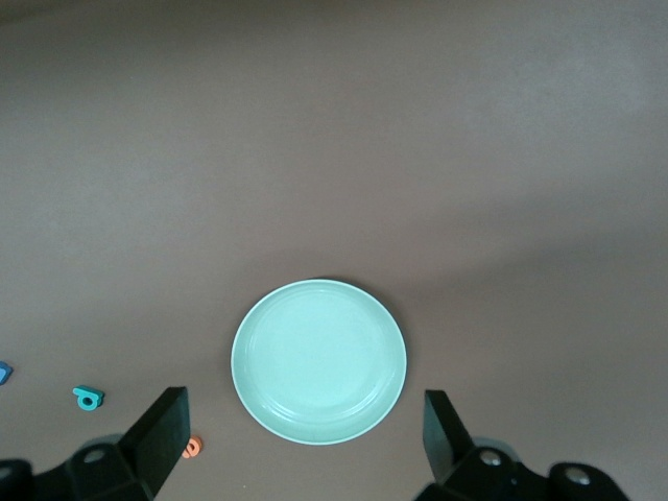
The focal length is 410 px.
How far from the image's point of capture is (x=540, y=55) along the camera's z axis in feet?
1.41

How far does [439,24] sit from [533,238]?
255mm

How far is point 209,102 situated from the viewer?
434 millimetres

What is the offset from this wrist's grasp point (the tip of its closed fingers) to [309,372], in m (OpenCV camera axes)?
(-0.021, 0.082, 0.315)

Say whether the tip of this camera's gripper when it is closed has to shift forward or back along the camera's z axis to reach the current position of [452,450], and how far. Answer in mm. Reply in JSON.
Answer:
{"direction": "back", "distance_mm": 50}

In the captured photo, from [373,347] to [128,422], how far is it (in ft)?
1.03

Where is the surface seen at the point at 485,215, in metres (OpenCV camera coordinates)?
(0.168, -0.041, 0.454)

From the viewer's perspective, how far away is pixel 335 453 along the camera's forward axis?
1.638ft

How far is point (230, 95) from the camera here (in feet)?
1.42

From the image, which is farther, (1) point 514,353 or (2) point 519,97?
(1) point 514,353

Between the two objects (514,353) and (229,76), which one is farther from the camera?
(514,353)

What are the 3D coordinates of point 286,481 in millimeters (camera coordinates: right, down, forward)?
(-63, 289, 505)

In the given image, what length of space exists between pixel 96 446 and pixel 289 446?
0.43 metres

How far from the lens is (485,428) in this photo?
0.49 metres

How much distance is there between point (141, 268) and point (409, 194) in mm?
317

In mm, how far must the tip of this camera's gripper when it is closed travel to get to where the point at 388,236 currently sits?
311

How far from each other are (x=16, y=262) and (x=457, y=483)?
1.778ft

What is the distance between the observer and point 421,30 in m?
0.42

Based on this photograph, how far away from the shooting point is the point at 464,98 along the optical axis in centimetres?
43.4

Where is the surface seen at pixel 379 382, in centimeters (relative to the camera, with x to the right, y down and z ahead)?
(5.0, 15.4, 47.5)

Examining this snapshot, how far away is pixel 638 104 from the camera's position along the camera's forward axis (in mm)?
436

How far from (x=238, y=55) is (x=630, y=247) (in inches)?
19.22

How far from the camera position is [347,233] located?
1.497 feet

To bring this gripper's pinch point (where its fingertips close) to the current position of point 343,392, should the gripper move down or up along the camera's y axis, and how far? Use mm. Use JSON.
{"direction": "down", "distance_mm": 109}

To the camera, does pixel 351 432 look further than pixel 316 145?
Yes
